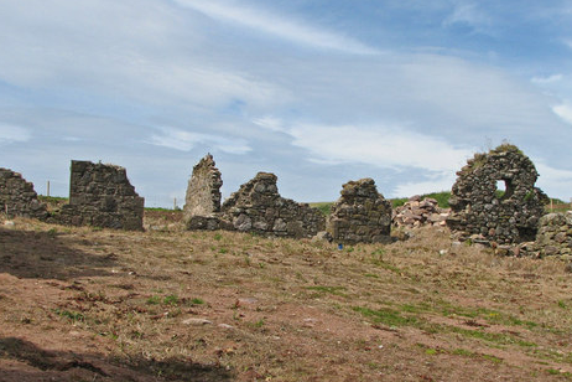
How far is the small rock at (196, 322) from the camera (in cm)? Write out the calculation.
Edge pixels: (181, 322), (212, 322)
True span: about 40.3 cm
Span in the image = 212 - 181 = 31 px
Focal length: about 590 px
Distance = focal length * true span / span in the image = 590 * 40.3 / 31 = 767.0 cm
